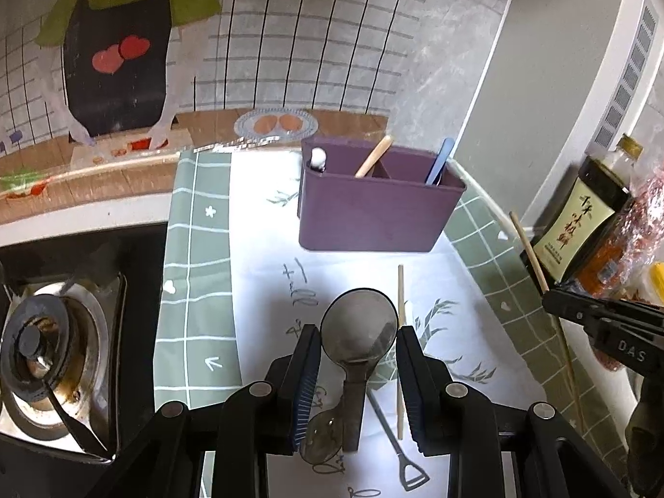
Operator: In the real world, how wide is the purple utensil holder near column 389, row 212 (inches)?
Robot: About 4.8 in across.
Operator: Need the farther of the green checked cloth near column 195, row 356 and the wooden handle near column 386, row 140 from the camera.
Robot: the wooden handle
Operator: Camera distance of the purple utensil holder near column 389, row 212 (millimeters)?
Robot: It's roughly 326 mm from the lens.
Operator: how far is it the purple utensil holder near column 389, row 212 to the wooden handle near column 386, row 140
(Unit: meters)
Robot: Looks like 0.091 m.
